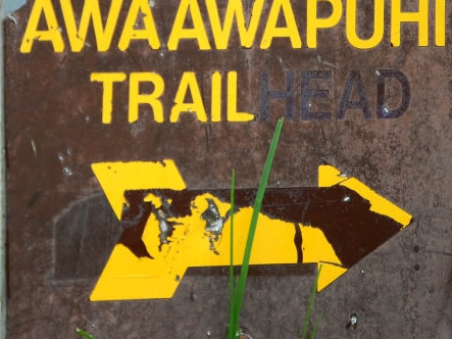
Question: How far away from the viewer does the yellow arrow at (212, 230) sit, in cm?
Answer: 83.2 cm

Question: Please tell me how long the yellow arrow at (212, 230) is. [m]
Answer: 0.191 m

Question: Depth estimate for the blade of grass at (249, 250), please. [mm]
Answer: 825 mm

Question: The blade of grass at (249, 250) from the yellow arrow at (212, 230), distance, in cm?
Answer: 2.8 cm

